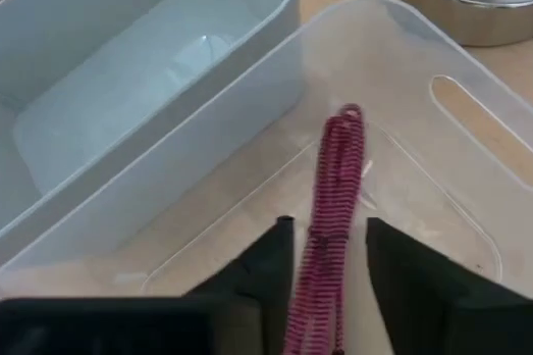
The forward offset of the magenta coiled stick at <328, 223> from the gripper's fingertips along the gripper's pointing direction is 4 cm.
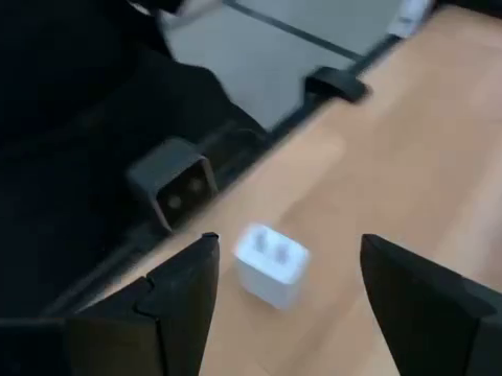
The forward offset of the small white two-prong adapter from the gripper's fingertips along the gripper's pointing direction is 5 cm.
